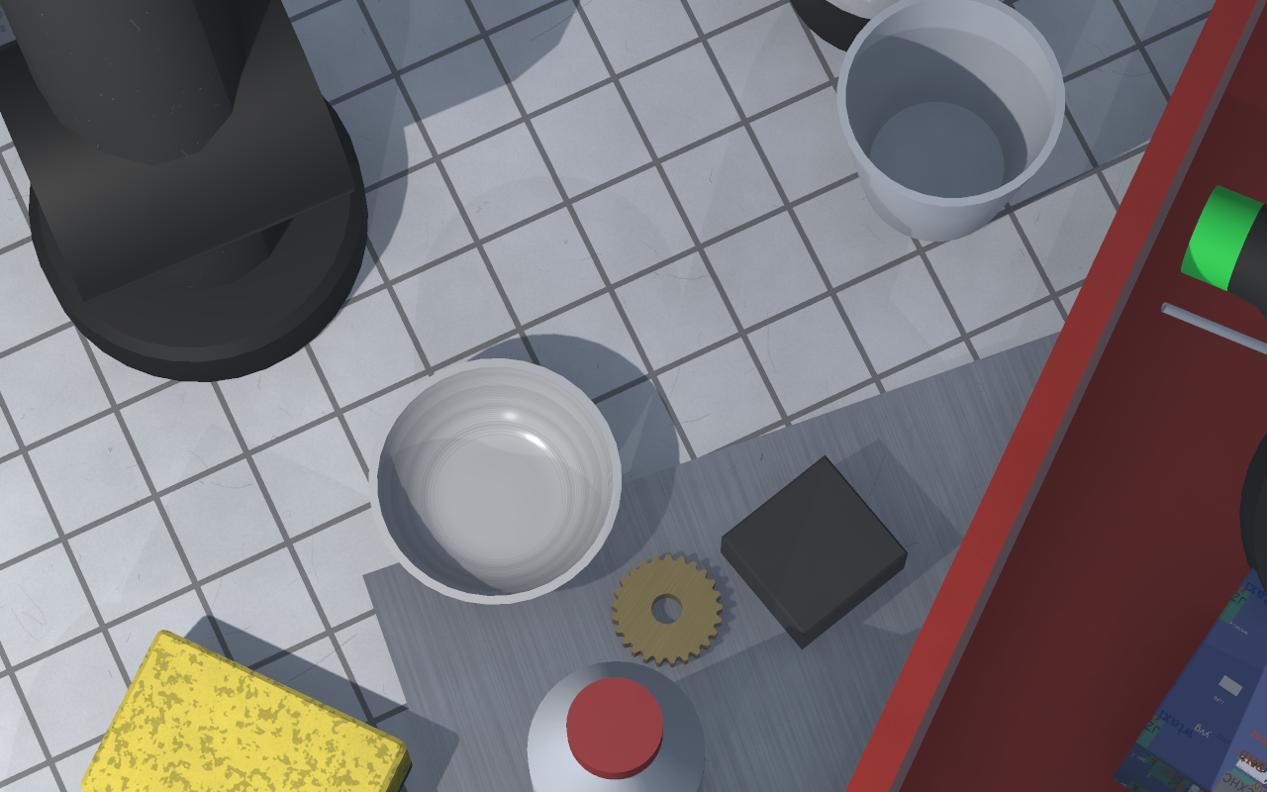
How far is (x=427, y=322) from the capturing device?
143.9cm

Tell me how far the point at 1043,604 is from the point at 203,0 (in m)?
0.371

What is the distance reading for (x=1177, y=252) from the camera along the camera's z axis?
4.728 ft

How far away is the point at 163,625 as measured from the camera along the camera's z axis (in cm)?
141.2

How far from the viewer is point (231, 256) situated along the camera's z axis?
138.1cm

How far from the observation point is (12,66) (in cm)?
130.6

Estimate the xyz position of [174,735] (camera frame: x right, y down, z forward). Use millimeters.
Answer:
(-154, 114, 1364)

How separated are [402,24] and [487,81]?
0.125 feet

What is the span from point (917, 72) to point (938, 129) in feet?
0.094

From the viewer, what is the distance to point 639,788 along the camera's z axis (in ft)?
4.187

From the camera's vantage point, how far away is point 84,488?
4.674 ft

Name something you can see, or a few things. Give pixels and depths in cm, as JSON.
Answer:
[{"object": "block", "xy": [813, 551], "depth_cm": 138.8}, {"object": "gear", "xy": [656, 588], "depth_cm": 140.4}]

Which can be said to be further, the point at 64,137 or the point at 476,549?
the point at 476,549

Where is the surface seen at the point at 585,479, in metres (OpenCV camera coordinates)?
(-0.017, 0.029, 1.411)

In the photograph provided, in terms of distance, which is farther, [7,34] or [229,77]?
[7,34]

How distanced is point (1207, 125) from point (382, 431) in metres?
0.306

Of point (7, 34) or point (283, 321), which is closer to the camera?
point (283, 321)

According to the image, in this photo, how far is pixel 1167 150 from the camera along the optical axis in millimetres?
1275
